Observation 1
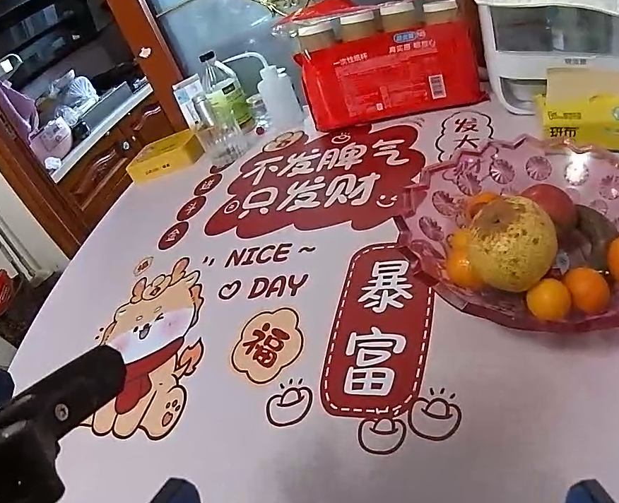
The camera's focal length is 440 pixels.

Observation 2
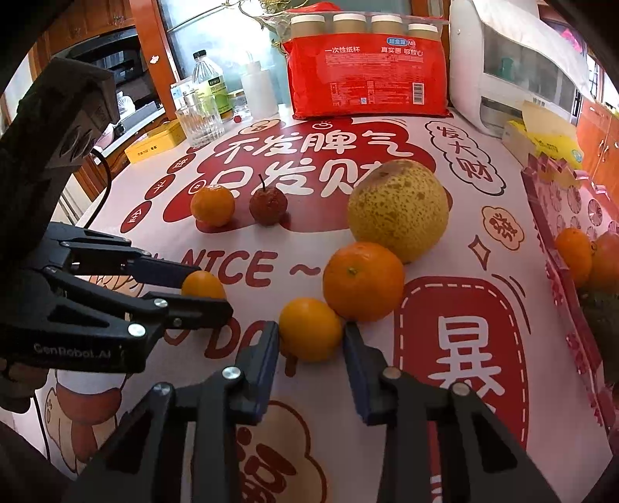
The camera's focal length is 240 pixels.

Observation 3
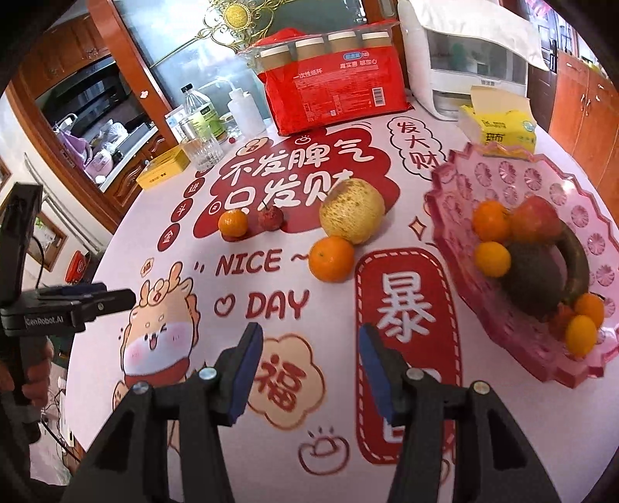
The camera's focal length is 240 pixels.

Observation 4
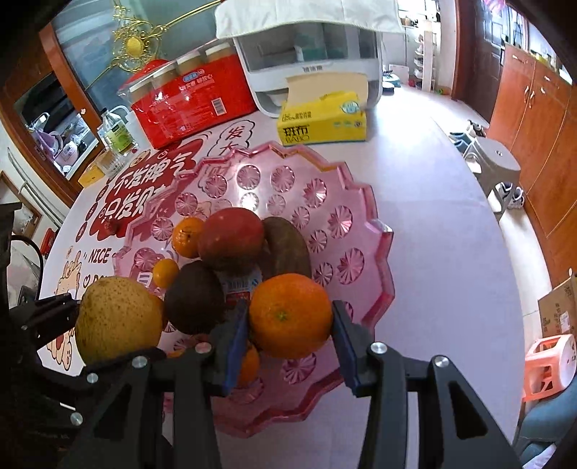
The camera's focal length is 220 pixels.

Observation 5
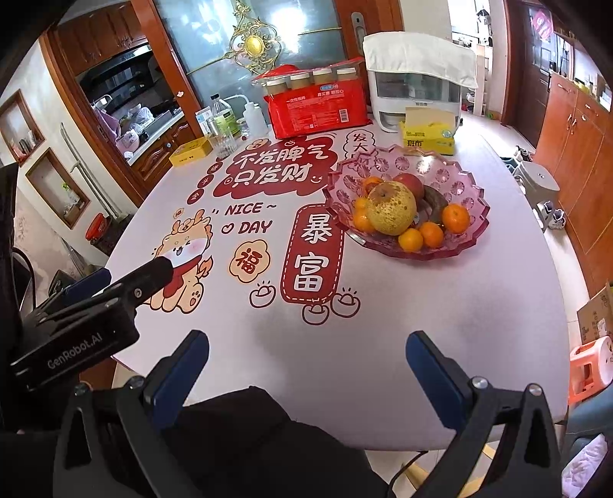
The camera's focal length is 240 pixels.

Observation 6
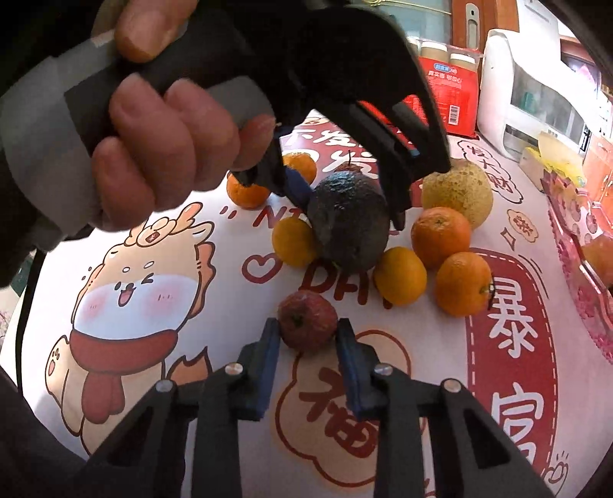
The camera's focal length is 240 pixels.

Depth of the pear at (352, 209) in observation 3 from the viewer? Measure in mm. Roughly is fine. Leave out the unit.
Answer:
215
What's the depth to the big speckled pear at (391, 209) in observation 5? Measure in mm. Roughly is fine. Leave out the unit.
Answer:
264
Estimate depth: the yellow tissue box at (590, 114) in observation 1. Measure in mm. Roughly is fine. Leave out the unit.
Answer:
469
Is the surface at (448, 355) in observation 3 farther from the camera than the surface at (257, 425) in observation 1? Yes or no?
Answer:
No
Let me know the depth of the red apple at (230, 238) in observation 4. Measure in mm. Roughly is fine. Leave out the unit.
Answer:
182
